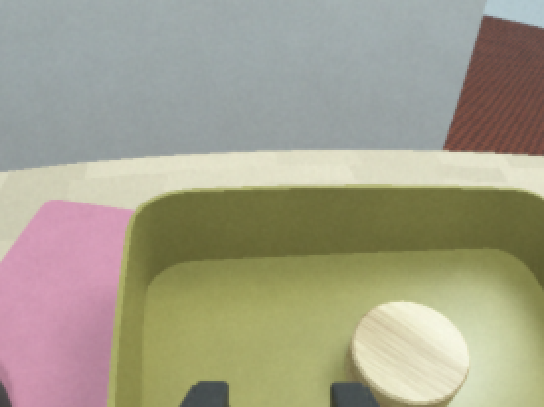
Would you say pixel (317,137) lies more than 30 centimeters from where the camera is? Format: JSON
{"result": true}

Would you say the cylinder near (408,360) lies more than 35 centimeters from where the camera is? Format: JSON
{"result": false}

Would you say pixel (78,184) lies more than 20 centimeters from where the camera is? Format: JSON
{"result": true}

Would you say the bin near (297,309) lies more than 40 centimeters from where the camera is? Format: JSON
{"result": false}

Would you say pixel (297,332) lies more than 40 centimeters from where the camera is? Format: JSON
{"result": false}

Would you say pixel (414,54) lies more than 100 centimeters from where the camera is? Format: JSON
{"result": false}

